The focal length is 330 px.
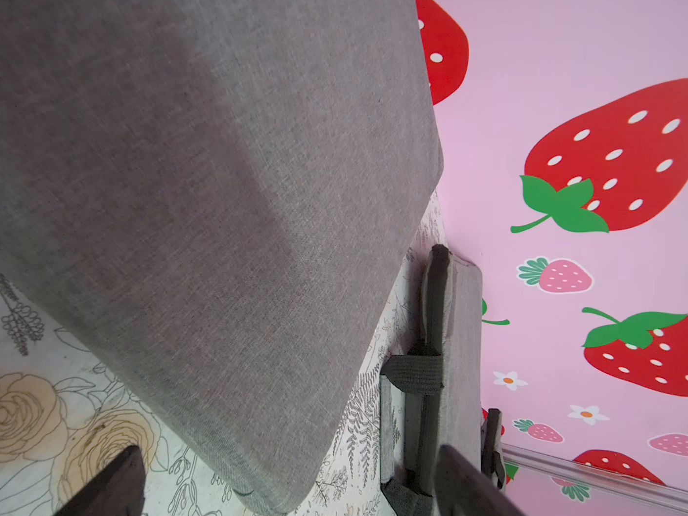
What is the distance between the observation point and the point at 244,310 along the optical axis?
136 mm

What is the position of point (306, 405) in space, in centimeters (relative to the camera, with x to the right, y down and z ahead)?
(-2.1, 7.4, 17.3)

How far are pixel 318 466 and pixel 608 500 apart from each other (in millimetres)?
951

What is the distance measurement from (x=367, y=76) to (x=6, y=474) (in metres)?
0.27

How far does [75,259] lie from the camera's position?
0.09m

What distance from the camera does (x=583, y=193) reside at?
49.8 cm

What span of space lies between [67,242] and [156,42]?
0.07 metres

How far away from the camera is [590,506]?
80.7cm

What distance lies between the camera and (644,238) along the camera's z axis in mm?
511

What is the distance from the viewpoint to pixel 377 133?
0.25 metres

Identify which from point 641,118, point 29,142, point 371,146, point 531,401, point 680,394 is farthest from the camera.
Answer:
point 531,401

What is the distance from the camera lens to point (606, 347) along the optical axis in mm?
636

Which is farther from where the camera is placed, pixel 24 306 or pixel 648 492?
pixel 648 492

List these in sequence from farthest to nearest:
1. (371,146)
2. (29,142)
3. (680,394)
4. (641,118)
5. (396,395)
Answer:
(680,394) → (641,118) → (396,395) → (371,146) → (29,142)

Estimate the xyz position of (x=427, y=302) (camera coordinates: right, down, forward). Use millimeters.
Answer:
(89, 47, 378)

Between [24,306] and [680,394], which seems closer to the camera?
[24,306]

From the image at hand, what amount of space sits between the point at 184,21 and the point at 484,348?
0.77 m

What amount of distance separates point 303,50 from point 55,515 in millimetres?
190

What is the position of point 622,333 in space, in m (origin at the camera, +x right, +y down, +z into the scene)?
(0.448, 0.117, 0.609)

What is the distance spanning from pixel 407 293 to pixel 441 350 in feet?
0.23

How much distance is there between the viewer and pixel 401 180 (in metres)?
0.29

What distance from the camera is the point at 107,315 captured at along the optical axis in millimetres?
94
